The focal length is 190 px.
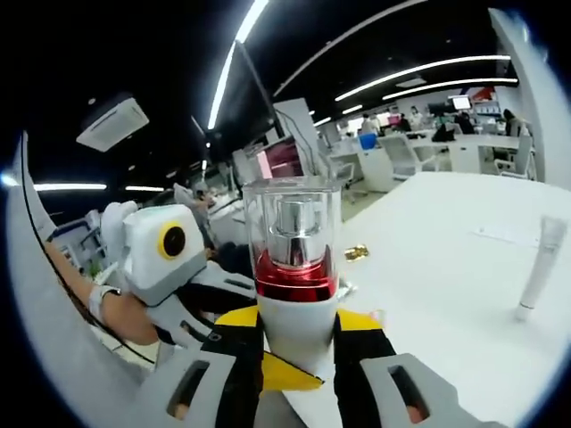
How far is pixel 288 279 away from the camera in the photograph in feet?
0.246

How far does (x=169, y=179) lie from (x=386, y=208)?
5.194 metres

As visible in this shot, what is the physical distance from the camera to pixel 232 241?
5.886 feet

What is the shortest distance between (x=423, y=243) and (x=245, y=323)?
1.603 ft

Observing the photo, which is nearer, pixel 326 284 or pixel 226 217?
pixel 326 284

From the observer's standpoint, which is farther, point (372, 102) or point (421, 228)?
point (372, 102)

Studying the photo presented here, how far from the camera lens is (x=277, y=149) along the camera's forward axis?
0.765 m

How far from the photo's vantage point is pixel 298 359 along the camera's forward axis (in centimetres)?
8.8

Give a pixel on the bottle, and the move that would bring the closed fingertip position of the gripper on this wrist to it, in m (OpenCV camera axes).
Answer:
[294, 294], offset (-0.012, -0.025, -0.052)

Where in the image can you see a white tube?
(542, 267)

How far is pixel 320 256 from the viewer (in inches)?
2.93

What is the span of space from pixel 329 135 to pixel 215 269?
18.767 feet

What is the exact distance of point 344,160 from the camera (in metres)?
3.135

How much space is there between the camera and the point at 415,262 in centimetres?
37.2

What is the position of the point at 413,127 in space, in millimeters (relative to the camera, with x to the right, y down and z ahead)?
(3198, -2648, 3978)

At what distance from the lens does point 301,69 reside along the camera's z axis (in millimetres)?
2745

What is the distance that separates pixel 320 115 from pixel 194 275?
5.832m

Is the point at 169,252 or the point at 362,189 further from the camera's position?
the point at 362,189

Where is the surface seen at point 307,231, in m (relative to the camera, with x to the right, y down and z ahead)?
(0.004, 0.003, 0.070)
